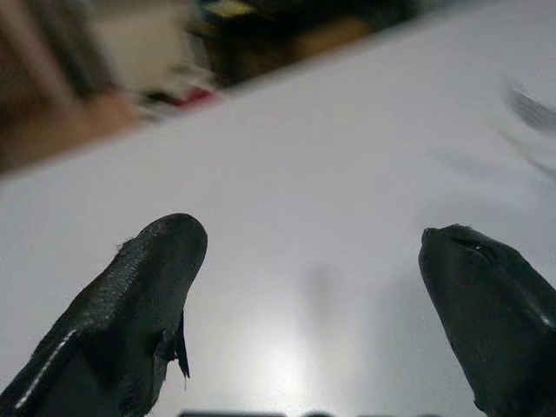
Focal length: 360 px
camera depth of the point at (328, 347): 205 mm
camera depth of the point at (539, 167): 291 mm
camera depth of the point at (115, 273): 68 mm
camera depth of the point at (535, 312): 63 mm
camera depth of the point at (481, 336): 76 mm
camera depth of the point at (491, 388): 73 mm
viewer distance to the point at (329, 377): 192 mm
